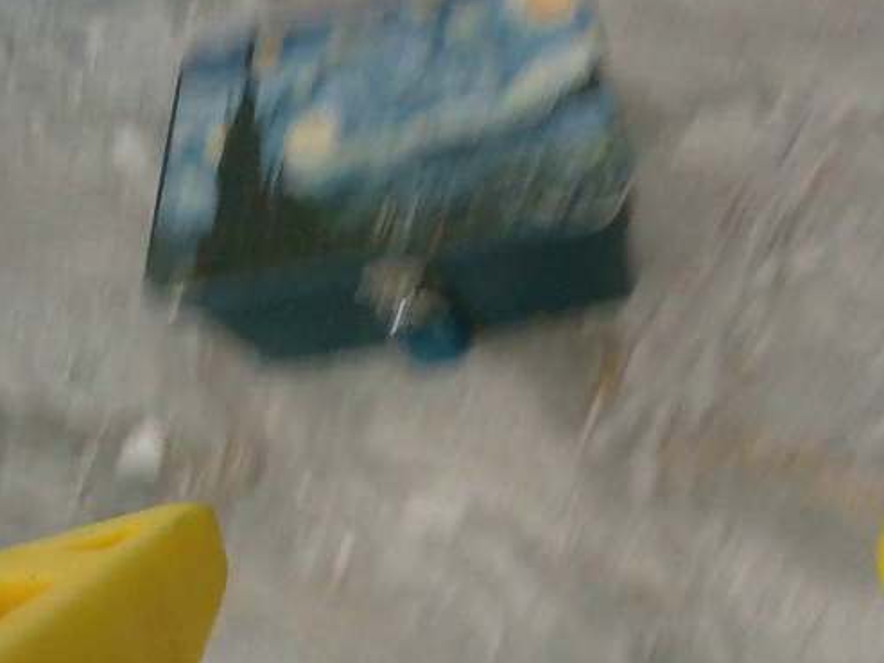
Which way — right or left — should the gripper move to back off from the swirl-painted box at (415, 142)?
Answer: Right
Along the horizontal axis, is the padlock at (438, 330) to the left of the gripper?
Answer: Yes
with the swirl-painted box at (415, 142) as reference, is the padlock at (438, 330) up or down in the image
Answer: Down
